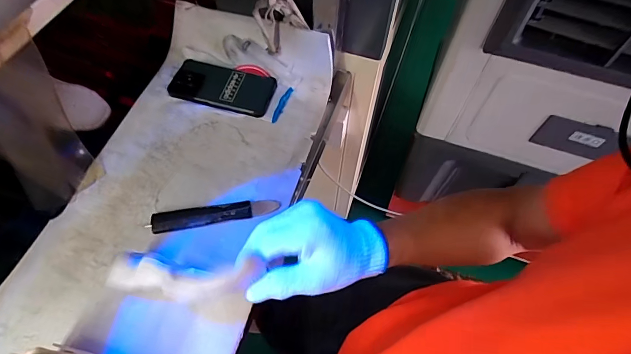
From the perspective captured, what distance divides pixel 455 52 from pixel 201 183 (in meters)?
0.50

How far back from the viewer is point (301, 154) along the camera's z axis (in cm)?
56.7

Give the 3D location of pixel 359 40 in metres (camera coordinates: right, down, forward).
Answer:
(0.078, -0.242, 0.654)

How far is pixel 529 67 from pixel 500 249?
359mm

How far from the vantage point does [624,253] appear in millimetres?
238

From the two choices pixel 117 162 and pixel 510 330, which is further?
pixel 117 162

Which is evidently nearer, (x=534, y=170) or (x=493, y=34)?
(x=493, y=34)

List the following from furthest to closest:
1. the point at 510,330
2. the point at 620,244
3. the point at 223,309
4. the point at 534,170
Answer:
the point at 534,170
the point at 223,309
the point at 510,330
the point at 620,244

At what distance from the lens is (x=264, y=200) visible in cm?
51.8

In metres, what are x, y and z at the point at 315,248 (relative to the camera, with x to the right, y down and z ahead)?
(0.000, 0.070, 0.357)

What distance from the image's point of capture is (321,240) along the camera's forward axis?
35.5cm

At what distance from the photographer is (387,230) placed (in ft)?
1.49

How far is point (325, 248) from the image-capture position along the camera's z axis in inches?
14.12

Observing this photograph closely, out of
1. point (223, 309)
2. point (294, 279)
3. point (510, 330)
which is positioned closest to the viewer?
point (510, 330)

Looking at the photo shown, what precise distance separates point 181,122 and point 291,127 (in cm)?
17.5

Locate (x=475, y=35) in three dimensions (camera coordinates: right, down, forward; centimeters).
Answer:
(27.1, -24.0, 62.6)

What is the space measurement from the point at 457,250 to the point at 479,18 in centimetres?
38.8

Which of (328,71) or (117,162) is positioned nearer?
(117,162)

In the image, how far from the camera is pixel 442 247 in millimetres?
457

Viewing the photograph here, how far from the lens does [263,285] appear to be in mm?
353

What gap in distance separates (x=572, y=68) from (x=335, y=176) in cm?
49.4

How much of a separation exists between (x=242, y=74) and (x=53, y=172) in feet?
1.00

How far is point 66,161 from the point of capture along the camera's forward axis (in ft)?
1.61
